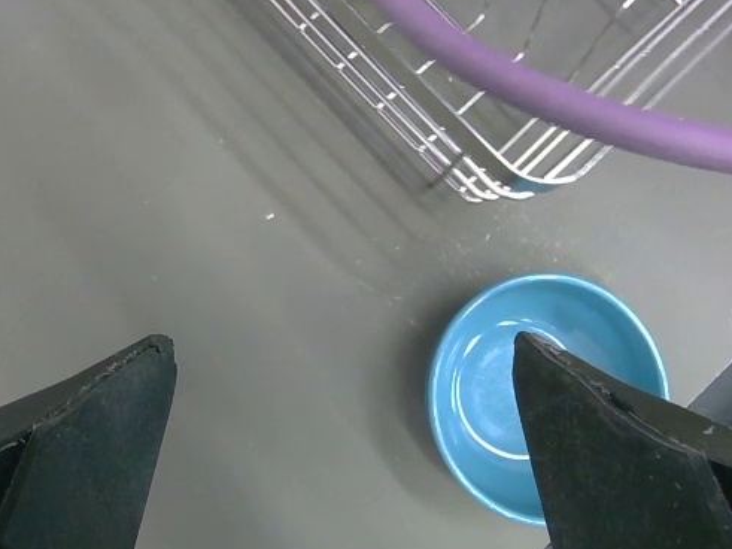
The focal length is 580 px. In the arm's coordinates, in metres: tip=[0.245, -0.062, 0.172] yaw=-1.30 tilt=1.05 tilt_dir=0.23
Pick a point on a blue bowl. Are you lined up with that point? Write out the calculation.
Blue bowl: pixel (473, 411)
Where the gripper would land, going straight down: (324, 364)
Error right in the picture ~ 0.078 m
Error up in the picture ~ -0.024 m
Picture right, in the arm's axes = (cos(yaw), sin(yaw)) = (cos(-1.30), sin(-1.30)) = (0.267, -0.964)
Picture up, in the arm's axes = (-sin(yaw), cos(yaw)) = (0.964, 0.267)
Move = error right * picture right + error up * picture up = 0.078 * (0.267, -0.964) + (-0.024) * (0.964, 0.267) = (-0.002, -0.082) m
Target = tip + move = (0.245, -0.062) + (-0.002, -0.082) = (0.243, -0.144) m
Distance to move = sqrt((-0.002)**2 + (-0.082)**2) = 0.082 m
Lined up (within 0.02 m)? 0.082 >= 0.02, so no
